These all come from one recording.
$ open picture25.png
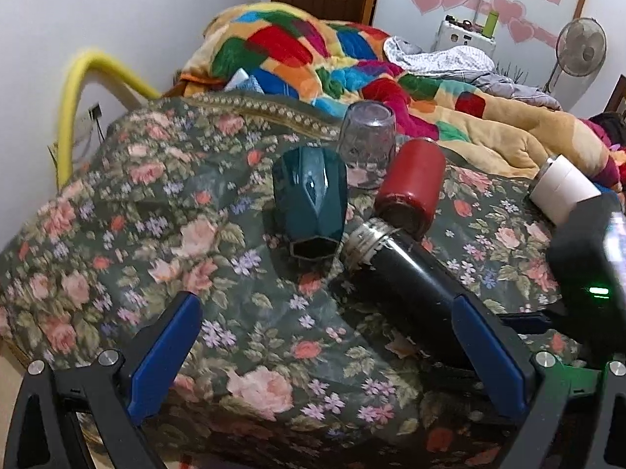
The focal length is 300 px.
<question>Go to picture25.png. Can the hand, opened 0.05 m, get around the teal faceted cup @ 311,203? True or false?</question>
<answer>False.</answer>
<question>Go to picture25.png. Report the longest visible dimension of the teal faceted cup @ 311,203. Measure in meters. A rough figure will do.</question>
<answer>Approximately 0.11 m.</answer>
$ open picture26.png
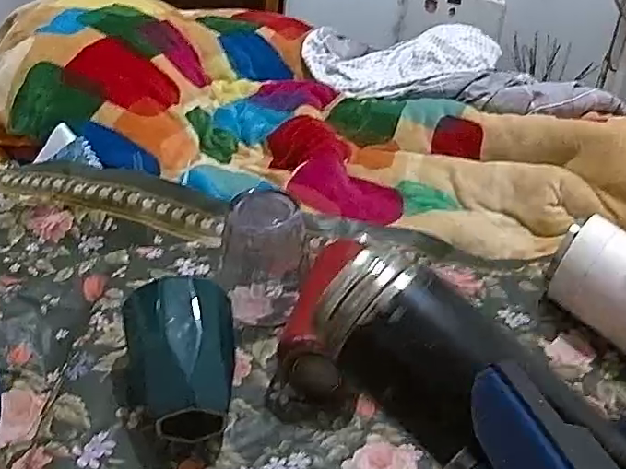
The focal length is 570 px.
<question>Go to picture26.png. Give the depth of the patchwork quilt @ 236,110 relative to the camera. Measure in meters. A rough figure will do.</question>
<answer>Approximately 0.95 m.</answer>
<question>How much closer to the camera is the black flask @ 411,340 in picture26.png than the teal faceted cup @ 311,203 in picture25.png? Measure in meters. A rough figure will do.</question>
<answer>0.04 m.</answer>
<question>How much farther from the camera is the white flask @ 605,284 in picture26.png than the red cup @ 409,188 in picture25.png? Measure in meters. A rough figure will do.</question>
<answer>0.11 m.</answer>
